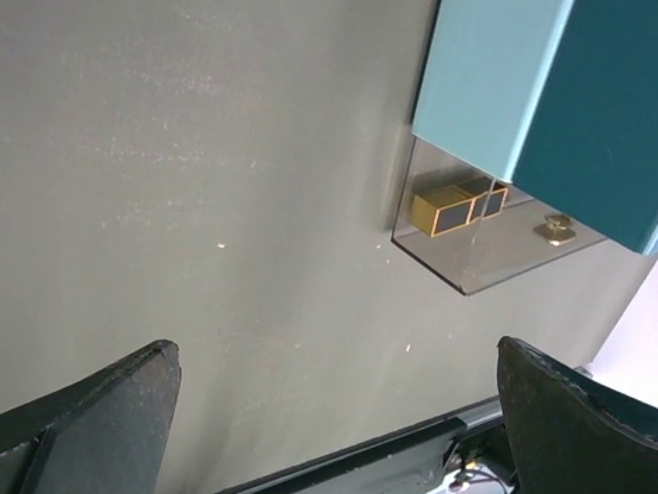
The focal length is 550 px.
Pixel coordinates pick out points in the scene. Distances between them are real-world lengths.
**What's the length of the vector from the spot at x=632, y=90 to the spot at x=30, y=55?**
roughly 24.9 cm

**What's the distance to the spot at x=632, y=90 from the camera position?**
roughly 24.2 cm

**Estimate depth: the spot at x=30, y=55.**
roughly 21.1 cm

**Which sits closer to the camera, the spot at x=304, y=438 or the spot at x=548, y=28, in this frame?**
the spot at x=548, y=28

